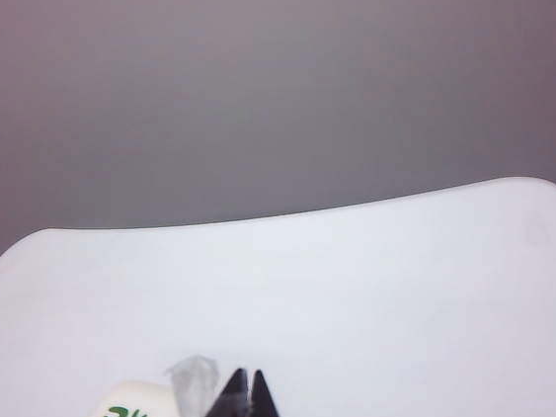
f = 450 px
Query: Work out how far the spot at (523,206) is from the camera's viewpoint. Report lengths in metres. Return JSON.
Result: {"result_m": 0.410}
Query: If I'm looking through this camera, how far away is the spot at (163,161), in metres? Return JSON.
Result: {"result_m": 0.938}
Query: Compute the depth of the spot at (9,168) in camera coordinates. Report lengths in metres. Return JSON.
Result: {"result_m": 1.066}
Query: Looking at this photo, what's the depth of the spot at (367,17), in metres? Return JSON.
Result: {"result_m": 0.642}
Query: Give the depth of the spot at (516,294) relative to the camera. Report lengths in metres. Return JSON.
Result: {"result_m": 0.340}
